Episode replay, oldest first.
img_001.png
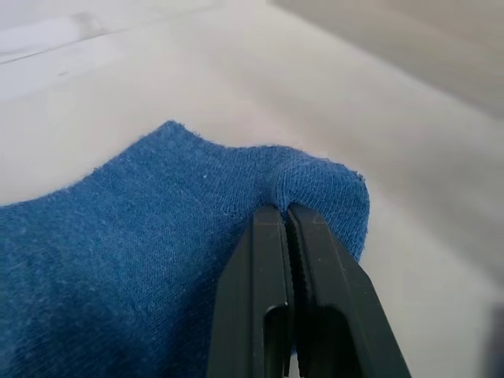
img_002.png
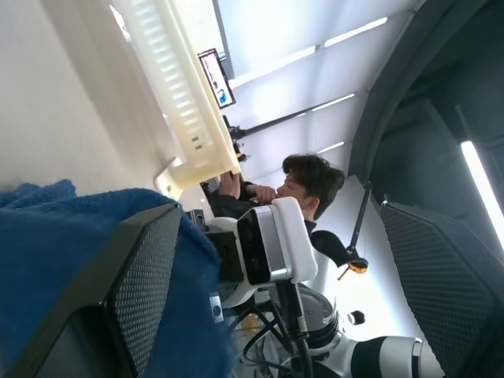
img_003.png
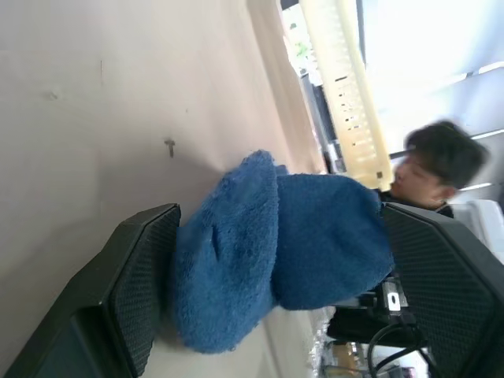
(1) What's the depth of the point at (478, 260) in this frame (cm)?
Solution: 6.2 cm
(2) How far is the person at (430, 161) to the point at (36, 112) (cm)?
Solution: 86.7 cm
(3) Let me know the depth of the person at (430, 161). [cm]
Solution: 77.8 cm
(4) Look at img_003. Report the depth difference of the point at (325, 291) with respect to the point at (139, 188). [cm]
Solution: 7.1 cm
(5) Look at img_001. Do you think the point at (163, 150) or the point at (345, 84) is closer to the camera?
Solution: the point at (163, 150)
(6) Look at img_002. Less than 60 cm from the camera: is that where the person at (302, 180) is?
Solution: no
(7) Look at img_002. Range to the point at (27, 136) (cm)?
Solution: 17.4 cm
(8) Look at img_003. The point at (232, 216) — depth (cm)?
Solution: 10.5 cm
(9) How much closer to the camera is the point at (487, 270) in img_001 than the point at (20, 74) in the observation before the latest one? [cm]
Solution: 8.4 cm
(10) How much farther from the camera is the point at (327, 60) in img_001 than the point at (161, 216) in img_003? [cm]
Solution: 10.4 cm
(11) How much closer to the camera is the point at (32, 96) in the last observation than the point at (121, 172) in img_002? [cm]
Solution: 21.3 cm
